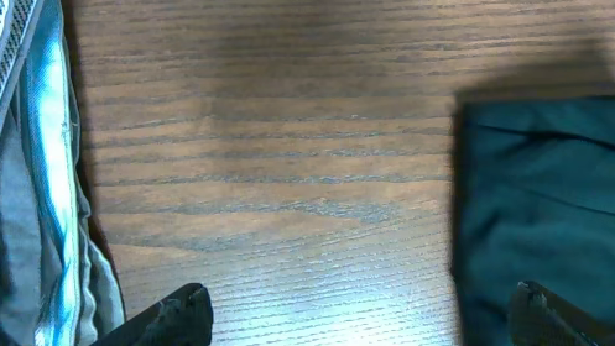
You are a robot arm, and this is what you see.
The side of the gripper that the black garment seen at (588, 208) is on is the right.
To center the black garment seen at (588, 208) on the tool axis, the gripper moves 13.3 centimeters right and 5.6 centimeters down.
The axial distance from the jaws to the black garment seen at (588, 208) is 12.8 centimeters.
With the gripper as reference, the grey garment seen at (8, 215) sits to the left.
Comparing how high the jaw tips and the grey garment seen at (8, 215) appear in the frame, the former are lower.
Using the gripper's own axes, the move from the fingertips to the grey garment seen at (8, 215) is 14.6 centimeters left, 2.0 centimeters down and 6.7 centimeters forward.
